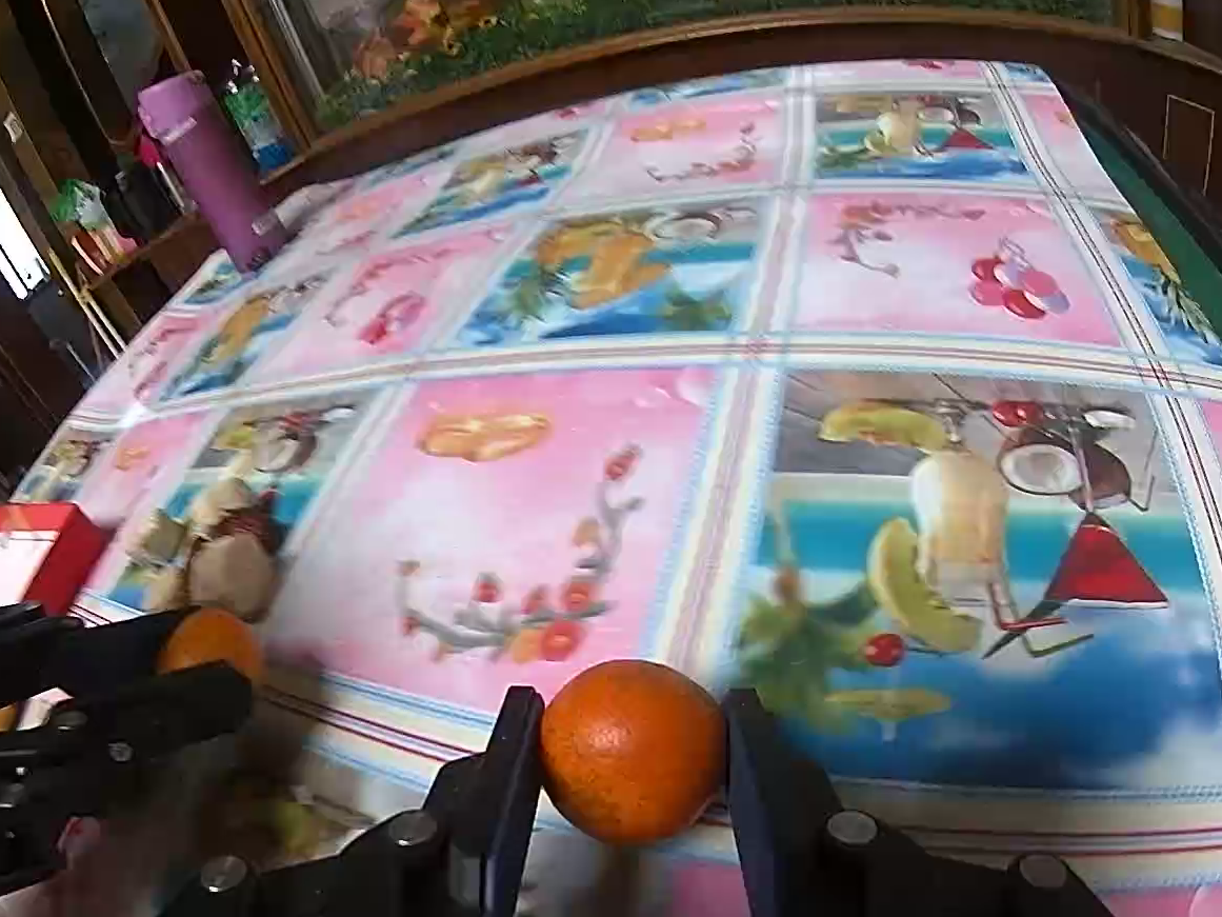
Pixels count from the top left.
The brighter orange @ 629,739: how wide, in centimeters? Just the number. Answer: 3.0
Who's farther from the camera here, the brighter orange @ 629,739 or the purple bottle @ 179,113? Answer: purple bottle
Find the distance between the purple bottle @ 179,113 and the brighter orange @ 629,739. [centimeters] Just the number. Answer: 62.2
